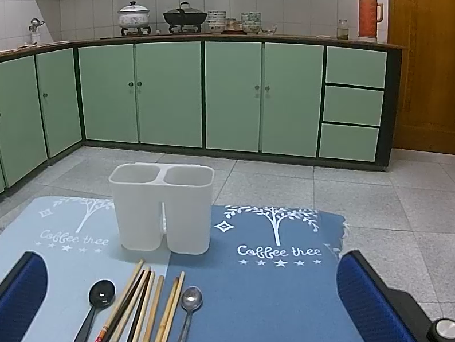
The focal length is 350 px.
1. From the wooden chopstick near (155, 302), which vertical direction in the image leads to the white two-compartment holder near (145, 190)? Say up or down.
Up.
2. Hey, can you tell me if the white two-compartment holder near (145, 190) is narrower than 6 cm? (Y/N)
N.
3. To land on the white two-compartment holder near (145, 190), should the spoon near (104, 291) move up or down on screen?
Up.
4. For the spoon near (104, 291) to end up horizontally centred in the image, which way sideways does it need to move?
Right.
